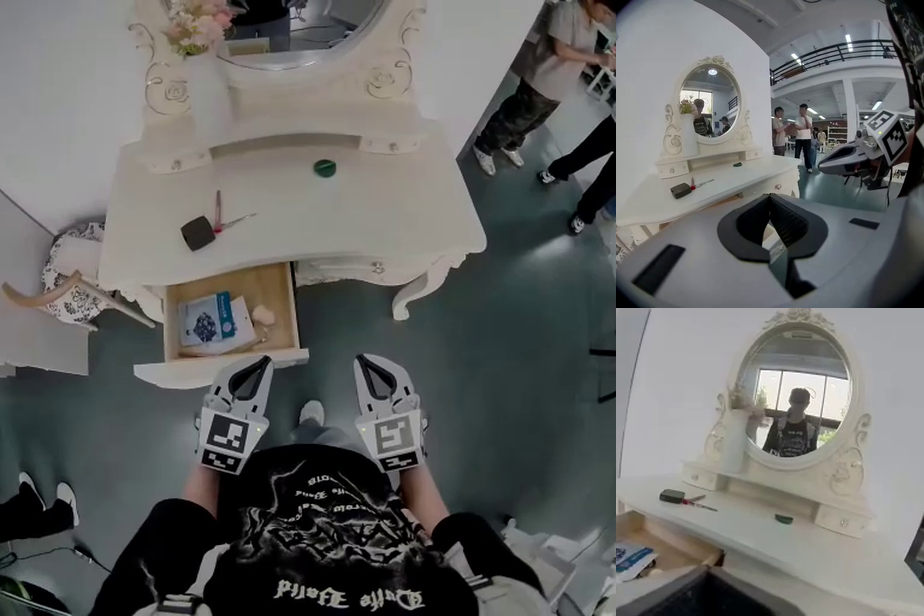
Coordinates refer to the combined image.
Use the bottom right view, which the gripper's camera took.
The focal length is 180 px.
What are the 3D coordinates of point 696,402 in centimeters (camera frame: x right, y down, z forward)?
(-35.1, -30.8, 82.0)

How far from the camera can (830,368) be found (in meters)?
0.72

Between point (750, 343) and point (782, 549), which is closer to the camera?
point (782, 549)

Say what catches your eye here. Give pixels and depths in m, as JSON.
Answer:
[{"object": "drawer", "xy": [688, 548], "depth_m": 0.422}]

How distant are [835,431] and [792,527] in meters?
0.40

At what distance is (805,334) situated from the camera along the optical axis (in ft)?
2.39

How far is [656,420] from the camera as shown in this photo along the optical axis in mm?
886

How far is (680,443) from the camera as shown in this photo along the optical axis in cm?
84.2

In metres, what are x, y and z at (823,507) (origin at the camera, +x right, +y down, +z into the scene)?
(0.179, 0.143, 0.586)

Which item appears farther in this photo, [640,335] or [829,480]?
[640,335]

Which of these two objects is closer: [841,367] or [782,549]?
[782,549]

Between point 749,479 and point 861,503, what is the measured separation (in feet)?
1.40

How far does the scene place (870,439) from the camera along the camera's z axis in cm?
66.3

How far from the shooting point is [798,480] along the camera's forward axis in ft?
2.35

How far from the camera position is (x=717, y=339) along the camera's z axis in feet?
2.60

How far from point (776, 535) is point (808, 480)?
326 mm

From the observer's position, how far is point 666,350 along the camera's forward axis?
87.3cm

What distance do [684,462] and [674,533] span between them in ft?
1.11
